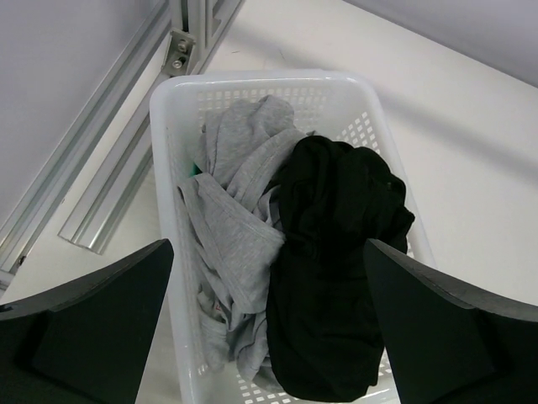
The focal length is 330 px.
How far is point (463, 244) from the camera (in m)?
0.481
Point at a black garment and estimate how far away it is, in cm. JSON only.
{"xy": [342, 198], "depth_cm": 26.8}
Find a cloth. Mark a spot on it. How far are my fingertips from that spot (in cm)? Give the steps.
Where the fingertips would meet: pixel (267, 245), depth ~ 14.9 cm
Cloth: pixel (244, 145), depth ~ 32.3 cm
Forward = object depth - fingertip depth = 32.3 - 14.9 = 17.4 cm
Right of the fingertips ~ -2.5 cm
Down from the fingertips ~ -7.8 cm
Distance = sqrt(forward**2 + right**2 + down**2) = sqrt(17.4**2 + (-2.5)**2 + (-7.8)**2) = 19.2 cm
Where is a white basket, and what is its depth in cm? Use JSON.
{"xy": [337, 104], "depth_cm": 42.5}
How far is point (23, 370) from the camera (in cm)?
6.2
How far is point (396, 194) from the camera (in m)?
0.300
